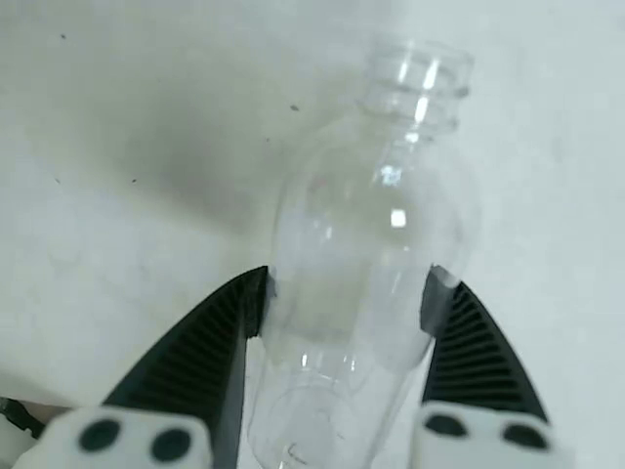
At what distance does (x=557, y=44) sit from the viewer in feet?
0.323

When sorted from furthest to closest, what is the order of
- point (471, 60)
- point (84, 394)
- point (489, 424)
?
point (84, 394)
point (471, 60)
point (489, 424)

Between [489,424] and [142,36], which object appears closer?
[489,424]

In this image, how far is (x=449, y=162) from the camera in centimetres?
11.4

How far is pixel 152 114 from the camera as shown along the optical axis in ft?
0.401

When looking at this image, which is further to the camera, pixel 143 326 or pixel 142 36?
pixel 143 326

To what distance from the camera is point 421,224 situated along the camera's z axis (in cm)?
12.2

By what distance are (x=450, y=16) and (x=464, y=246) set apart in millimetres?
60

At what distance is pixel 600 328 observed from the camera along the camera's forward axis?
0.442 feet

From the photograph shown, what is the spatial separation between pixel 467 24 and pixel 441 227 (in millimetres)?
51

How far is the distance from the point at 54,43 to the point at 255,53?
55 mm

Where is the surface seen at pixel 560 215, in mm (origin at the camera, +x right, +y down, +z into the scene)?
(64, -5, 119)

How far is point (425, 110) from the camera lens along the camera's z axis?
0.109 meters

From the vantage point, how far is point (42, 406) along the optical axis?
0.222m

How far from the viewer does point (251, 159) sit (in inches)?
4.90

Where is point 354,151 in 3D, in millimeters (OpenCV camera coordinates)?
(9, -22, 116)

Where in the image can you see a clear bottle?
[377,225]
